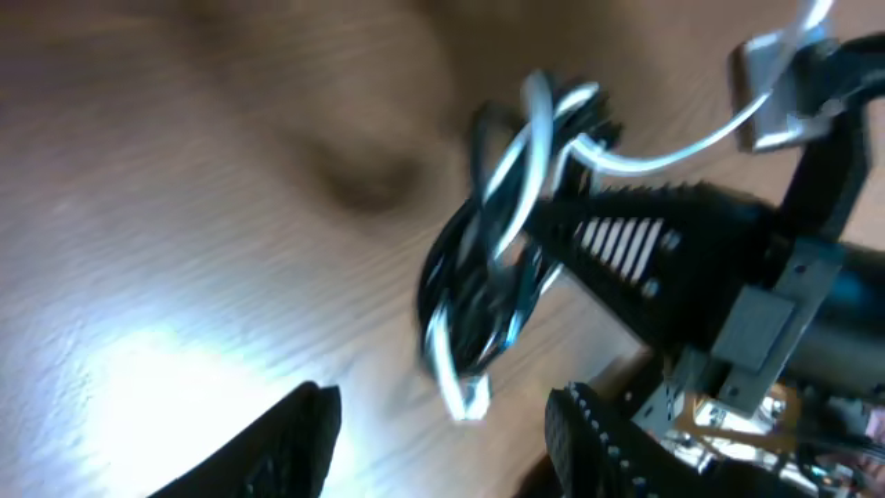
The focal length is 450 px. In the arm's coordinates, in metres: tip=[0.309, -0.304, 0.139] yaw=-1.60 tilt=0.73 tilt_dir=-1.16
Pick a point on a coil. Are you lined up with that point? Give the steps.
Coil: at (483, 263)
Spot straight below the gripper: (244, 278)
Offset right in the picture: about 0.065 m
Offset up in the picture: about 0.014 m
Picture right, in the arm's axes = (cos(yaw), sin(yaw)) = (cos(-1.60), sin(-1.60)) = (-0.029, -1.000)
Picture up, in the arm's axes = (-sin(yaw), cos(yaw)) = (1.000, -0.029)
Move = offset right * picture right + offset up * picture up = 0.065 * (-0.029, -1.000) + 0.014 * (1.000, -0.029) = (0.012, -0.065) m
Goal = tip + move = (0.309, -0.304) + (0.012, -0.065) = (0.321, -0.369) m
Length of the move = sqrt(0.012^2 + (-0.065)^2) = 0.066 m
Lined up (within 0.02 m)? 0.066 >= 0.02, so no
